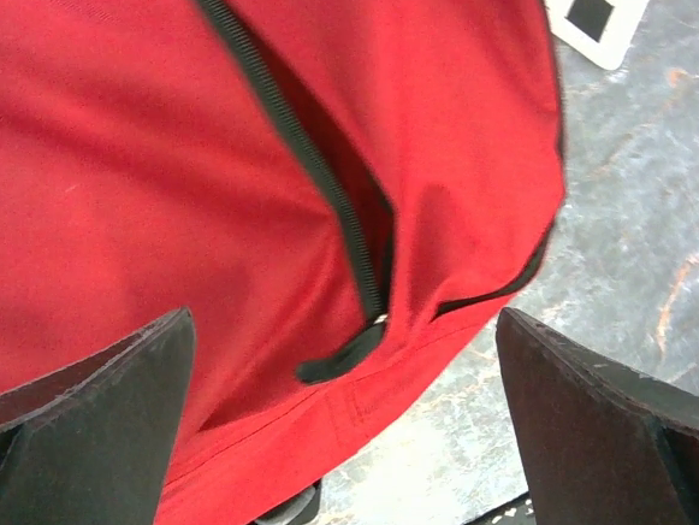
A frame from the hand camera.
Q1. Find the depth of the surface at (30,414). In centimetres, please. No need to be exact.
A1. Close to 8 cm.

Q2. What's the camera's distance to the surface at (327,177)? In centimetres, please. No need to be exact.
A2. Looks like 22 cm.

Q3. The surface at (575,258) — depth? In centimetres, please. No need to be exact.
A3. About 40 cm.

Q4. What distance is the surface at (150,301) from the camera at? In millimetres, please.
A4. About 194 mm from the camera.

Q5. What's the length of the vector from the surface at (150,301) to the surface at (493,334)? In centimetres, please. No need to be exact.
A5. I get 26 cm.

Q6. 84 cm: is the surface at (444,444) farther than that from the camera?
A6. No.

